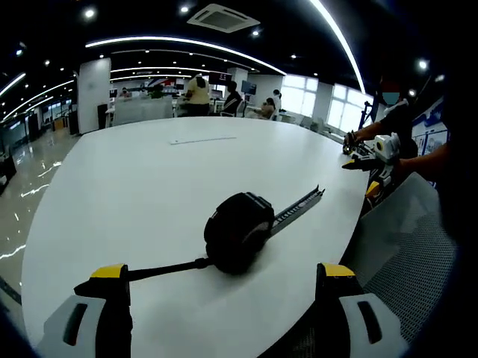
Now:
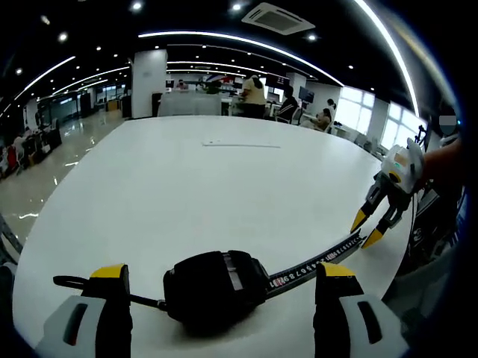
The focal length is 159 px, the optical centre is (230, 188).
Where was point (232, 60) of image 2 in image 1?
[174, 62]
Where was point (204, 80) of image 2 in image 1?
[145, 86]
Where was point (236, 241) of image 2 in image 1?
hidden
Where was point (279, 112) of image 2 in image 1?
[223, 108]
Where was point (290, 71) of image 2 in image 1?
[232, 66]
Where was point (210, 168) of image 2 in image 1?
[183, 161]
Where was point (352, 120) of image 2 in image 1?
[295, 105]
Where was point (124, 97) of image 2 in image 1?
[70, 113]
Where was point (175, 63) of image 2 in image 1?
[118, 71]
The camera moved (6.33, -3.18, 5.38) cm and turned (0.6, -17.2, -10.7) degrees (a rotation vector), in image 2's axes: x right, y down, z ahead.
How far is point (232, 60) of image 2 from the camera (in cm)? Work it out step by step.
In image 1: (174, 62)
Lens distortion: too large to triangulate
Depth ≈ 482.6 cm
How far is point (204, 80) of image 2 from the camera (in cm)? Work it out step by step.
In image 1: (145, 86)
Lens distortion: too large to triangulate
Depth ≈ 504.1 cm
